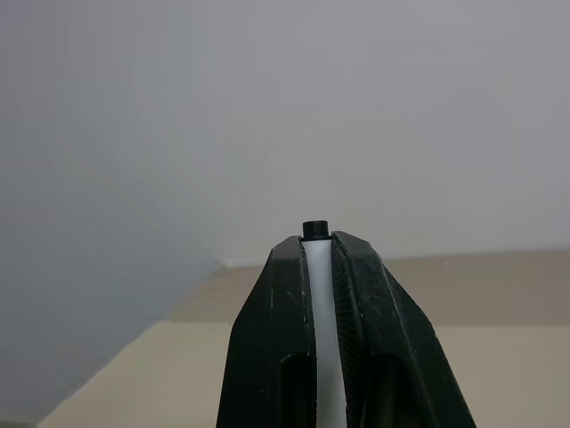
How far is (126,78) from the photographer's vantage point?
70.3 cm

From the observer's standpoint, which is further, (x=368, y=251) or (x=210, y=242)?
(x=210, y=242)

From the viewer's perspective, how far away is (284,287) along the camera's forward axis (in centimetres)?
6.9

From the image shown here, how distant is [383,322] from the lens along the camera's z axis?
6.1cm

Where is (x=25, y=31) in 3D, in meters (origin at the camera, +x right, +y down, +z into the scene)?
(-0.557, -0.390, 0.733)

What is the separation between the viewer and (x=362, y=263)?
74 mm

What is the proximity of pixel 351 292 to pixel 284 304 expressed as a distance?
0.043ft

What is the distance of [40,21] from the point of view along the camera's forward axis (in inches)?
28.38

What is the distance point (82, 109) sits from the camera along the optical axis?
2.420ft

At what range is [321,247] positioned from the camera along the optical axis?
0.301 ft

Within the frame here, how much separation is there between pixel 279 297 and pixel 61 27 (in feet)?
2.93

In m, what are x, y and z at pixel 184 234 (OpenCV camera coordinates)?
(-0.218, 0.043, 0.746)

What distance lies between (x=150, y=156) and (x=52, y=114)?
0.26m

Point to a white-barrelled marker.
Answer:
(318, 311)

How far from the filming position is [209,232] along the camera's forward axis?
730 mm

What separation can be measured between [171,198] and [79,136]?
0.25m

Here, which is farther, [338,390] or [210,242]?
[210,242]
